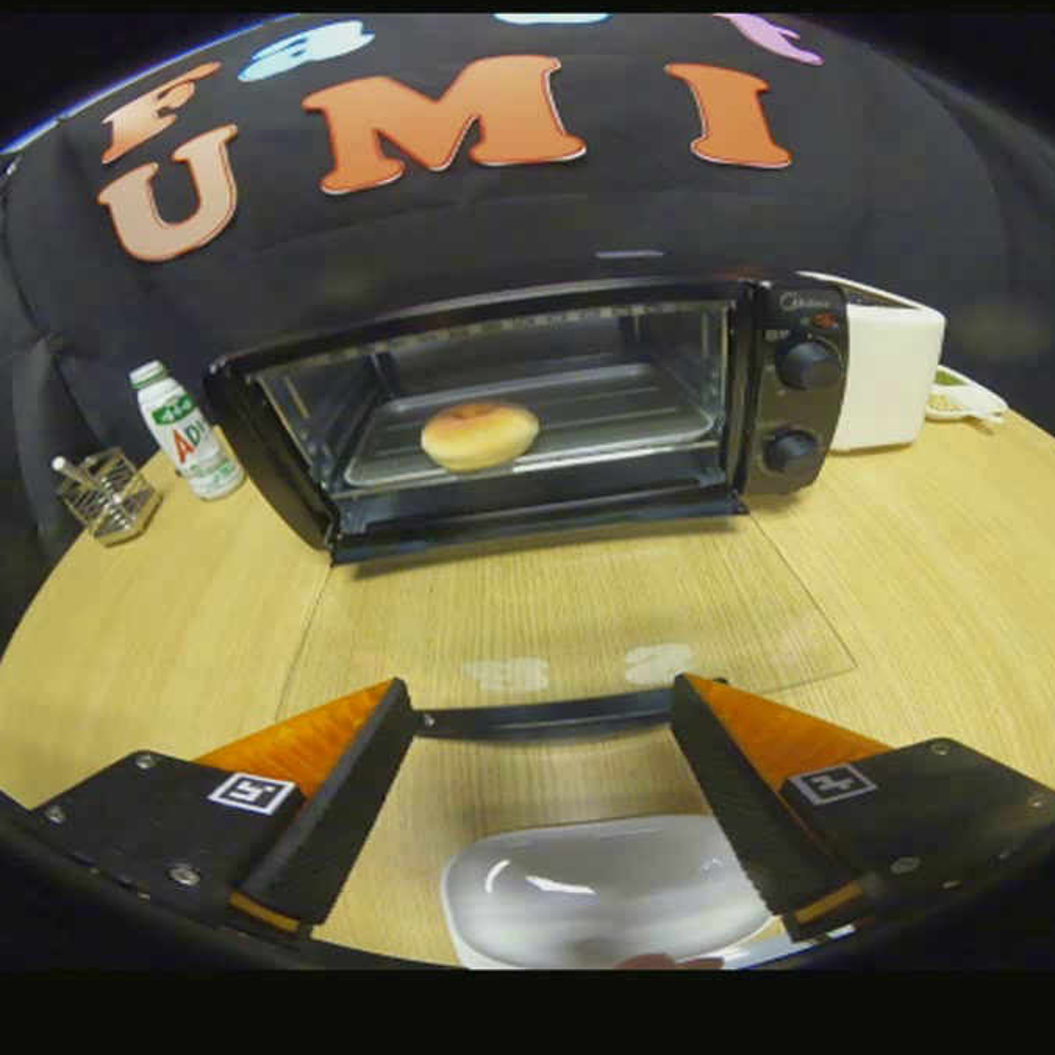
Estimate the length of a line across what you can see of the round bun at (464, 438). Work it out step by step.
Physical span ~ 7.2 cm
Edge pixels: (423, 449), (538, 421)
Span in pixels = sqrt((538 - 423)**2 + (449 - 421)**2) = 118 px
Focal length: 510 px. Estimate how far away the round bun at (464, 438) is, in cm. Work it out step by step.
Distance = focal length * physical span / span in pixels = 510 * 7.2 / 118 = 31.1 cm
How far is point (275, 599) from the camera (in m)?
0.332
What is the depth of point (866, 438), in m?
0.339
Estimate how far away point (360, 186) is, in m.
0.553
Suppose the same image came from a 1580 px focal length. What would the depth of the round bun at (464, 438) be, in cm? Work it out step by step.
Distance = focal length * physical span / span in pixels = 1580 * 7.2 / 118 = 96.4 cm
